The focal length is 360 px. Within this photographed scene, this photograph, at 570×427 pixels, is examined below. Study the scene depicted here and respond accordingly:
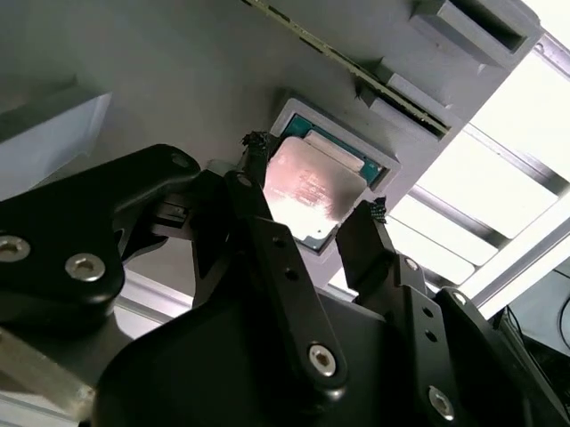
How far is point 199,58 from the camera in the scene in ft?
0.475

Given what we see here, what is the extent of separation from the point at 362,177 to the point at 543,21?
0.094m

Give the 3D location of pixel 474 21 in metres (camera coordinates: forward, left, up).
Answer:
(0.123, -0.067, 0.067)

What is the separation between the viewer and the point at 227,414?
0.055 metres

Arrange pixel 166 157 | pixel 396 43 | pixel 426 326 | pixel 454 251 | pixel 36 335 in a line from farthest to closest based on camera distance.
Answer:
1. pixel 454 251
2. pixel 396 43
3. pixel 166 157
4. pixel 426 326
5. pixel 36 335

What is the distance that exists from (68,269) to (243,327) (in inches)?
1.35

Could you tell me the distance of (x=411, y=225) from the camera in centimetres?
19.3

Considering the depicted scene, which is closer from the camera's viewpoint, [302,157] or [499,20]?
[499,20]

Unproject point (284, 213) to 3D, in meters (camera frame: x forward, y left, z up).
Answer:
(0.166, -0.001, -0.001)

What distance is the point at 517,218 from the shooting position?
0.188 metres

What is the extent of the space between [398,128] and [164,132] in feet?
0.347

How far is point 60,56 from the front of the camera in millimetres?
146

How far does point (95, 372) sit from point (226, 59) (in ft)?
0.409

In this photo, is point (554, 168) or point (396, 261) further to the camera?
point (554, 168)

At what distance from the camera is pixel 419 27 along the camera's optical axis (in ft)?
0.448

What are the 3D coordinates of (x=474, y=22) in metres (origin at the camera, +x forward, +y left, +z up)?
(0.115, -0.063, 0.062)

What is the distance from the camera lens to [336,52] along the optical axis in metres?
0.139

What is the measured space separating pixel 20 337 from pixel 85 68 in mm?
128

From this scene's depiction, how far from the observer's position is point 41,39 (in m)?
0.143

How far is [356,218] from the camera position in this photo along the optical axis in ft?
0.479

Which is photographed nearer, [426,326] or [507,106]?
[426,326]

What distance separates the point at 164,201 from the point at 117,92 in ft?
0.254

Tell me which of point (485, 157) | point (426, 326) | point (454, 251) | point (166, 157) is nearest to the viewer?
point (426, 326)
